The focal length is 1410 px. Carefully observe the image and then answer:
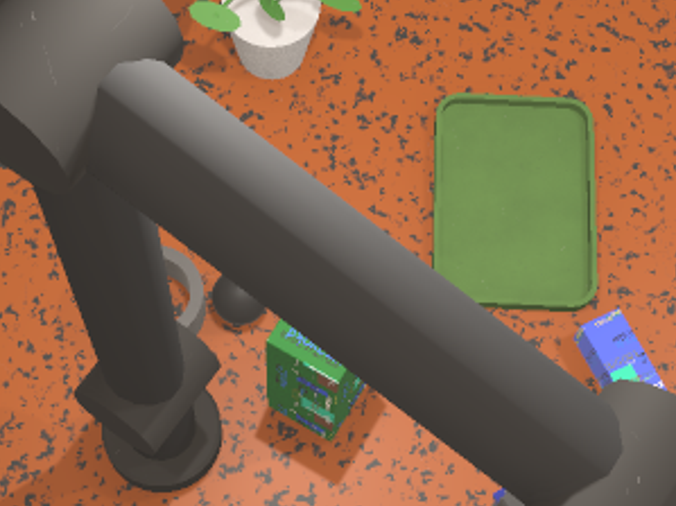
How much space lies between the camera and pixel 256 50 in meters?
1.455

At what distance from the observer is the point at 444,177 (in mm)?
1488

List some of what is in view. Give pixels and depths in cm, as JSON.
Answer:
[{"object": "ball", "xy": [236, 303], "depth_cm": 137.3}, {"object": "tray", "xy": [516, 199], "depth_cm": 148.1}]

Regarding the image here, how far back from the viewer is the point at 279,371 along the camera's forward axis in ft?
4.150

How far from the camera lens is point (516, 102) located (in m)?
1.518

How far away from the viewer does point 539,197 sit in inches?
58.40

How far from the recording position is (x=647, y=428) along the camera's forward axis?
2.301 feet

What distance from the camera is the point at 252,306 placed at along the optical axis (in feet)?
4.518

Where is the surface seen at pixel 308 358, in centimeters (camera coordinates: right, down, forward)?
(-2.5, 9.0, 120.5)

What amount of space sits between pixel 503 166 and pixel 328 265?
0.832m

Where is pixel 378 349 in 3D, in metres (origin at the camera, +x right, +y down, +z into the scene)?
(0.020, 0.047, 0.694)

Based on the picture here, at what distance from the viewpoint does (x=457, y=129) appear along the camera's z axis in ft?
4.956
